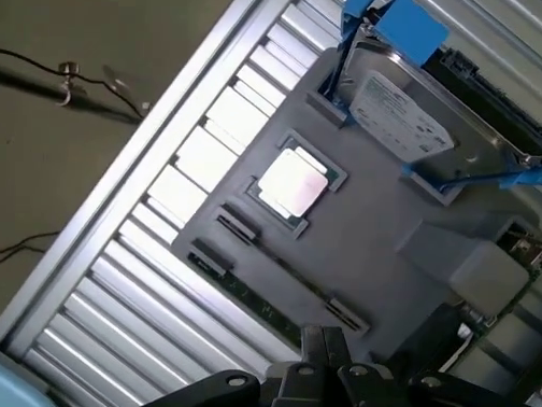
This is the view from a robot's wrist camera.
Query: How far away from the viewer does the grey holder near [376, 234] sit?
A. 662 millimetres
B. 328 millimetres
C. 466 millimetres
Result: B
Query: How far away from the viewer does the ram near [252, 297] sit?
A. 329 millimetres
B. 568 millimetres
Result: A
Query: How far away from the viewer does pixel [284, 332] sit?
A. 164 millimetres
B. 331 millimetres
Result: B
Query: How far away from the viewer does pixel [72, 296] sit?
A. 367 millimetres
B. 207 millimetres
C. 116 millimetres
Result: A
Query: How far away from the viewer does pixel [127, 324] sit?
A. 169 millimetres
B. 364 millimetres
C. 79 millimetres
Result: B
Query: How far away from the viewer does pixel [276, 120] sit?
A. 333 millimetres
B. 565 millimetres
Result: A
